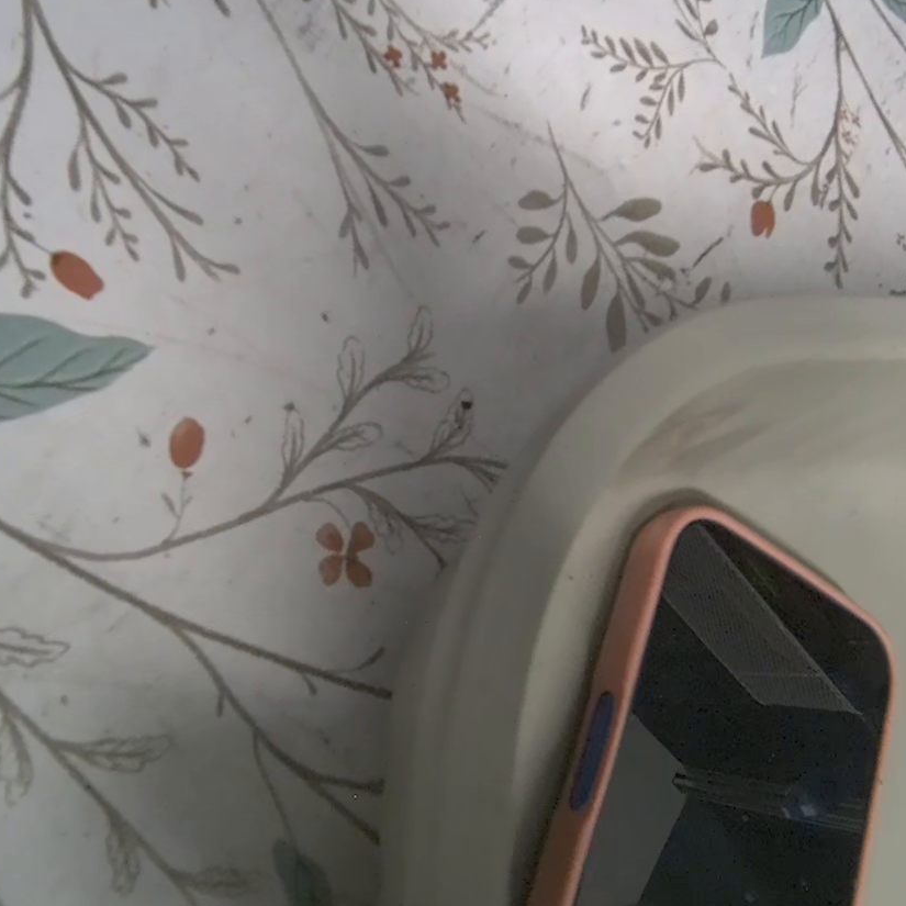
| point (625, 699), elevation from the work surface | 0.017 m |
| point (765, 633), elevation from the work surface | 0.017 m |
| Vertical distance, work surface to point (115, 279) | 0.000 m |
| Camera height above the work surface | 0.127 m |
